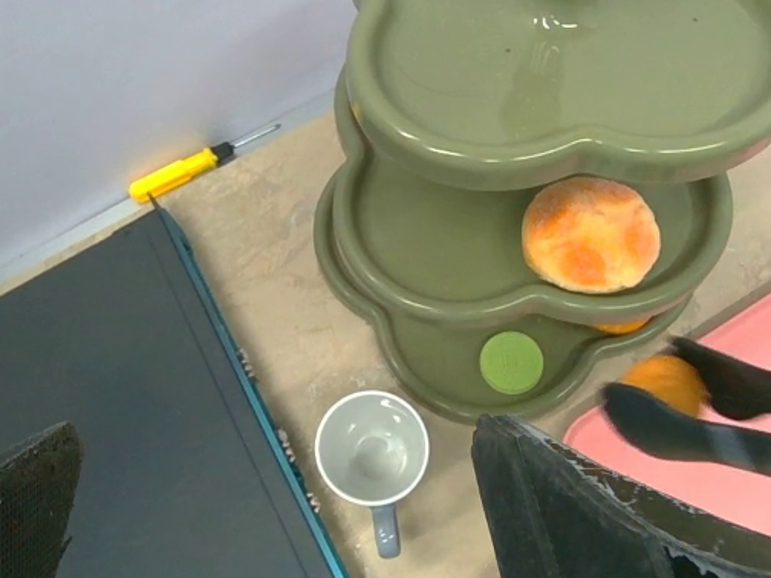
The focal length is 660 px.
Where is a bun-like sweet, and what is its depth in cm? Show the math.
Pixel: (589, 217)
Edges: (522, 235), (658, 235)
Apparent size = 658 - 522 = 136 px
Physical size ~ 6.6 cm
Distance = focal length * physical size / apparent size = 660 * 6.6 / 136 = 32.0 cm
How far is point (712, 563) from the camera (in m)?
0.065
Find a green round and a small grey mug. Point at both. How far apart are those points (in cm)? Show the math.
Green round: at (513, 363), depth ~ 47.2 cm
Small grey mug: at (372, 436), depth ~ 40.7 cm
Difference across the image ~ 11.4 cm
Depth difference = 47.2 - 40.7 = 6.5 cm
Distance = sqrt(difference across the image**2 + depth difference**2) = sqrt(11.4**2 + 6.5**2) = 13.1 cm
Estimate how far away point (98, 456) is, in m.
0.468
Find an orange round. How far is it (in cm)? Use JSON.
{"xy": [678, 396], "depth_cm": 25.8}
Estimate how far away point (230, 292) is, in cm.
53.7
